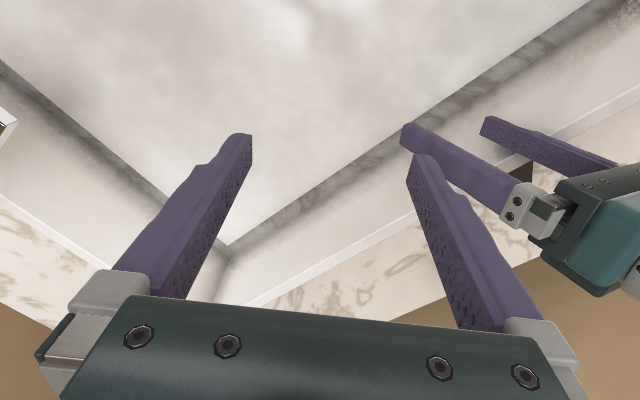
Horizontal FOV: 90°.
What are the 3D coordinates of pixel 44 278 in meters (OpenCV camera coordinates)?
(-0.488, 0.139, 0.572)

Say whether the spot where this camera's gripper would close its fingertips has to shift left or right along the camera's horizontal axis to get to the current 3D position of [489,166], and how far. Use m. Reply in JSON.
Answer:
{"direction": "right", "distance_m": 0.093}

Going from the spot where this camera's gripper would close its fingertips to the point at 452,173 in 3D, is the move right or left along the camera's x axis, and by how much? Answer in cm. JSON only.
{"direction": "right", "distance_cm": 7.7}

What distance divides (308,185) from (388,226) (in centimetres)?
14.9

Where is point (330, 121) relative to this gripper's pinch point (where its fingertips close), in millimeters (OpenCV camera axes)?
(7, -71, 214)

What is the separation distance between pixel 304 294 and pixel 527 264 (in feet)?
1.430

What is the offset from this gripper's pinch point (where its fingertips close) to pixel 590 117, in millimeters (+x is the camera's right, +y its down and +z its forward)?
(202, -42, 81)

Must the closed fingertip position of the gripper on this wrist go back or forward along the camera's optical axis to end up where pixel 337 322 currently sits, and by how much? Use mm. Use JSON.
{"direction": "back", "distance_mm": 105}

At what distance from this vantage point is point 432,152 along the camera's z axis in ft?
0.705

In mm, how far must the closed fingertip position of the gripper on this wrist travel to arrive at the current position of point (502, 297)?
103

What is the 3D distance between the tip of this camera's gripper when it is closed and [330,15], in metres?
0.224

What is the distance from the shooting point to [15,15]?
1.094 ft

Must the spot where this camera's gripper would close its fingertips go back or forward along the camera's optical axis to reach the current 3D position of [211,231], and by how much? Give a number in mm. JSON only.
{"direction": "back", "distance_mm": 57}

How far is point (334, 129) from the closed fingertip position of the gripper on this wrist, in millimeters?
228

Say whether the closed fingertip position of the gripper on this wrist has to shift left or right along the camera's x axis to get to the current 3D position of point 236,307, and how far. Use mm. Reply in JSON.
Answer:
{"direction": "left", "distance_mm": 22}

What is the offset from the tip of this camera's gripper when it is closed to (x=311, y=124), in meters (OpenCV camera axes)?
(-0.016, -0.068, 0.217)

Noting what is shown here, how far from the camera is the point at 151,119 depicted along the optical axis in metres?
0.389

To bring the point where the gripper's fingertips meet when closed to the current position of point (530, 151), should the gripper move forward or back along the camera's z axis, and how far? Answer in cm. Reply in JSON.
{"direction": "forward", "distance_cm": 8.1}

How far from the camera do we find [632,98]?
23.9 cm

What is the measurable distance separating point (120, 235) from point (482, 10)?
1.529ft
